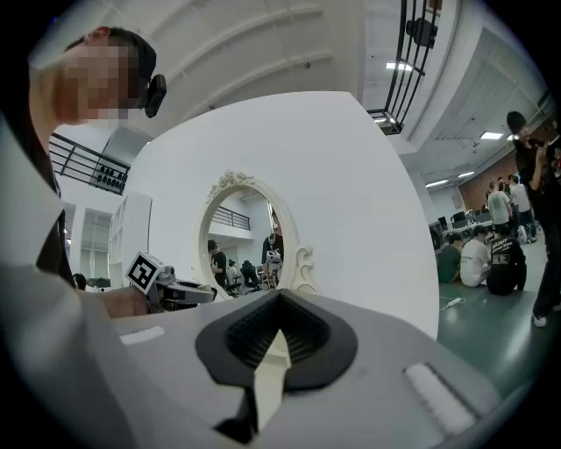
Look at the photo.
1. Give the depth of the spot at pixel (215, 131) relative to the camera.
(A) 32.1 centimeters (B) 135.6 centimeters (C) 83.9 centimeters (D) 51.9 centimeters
(C) 83.9 centimeters
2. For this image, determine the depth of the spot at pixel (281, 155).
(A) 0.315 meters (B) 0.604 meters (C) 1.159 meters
(B) 0.604 meters
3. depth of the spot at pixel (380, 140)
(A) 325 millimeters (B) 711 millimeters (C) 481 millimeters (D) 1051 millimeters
(C) 481 millimeters
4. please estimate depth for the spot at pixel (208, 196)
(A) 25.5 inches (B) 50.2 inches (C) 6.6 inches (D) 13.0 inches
(A) 25.5 inches
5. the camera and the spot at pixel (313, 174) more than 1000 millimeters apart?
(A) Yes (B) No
(B) No
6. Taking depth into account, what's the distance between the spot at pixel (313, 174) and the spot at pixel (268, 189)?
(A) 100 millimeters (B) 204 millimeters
(B) 204 millimeters
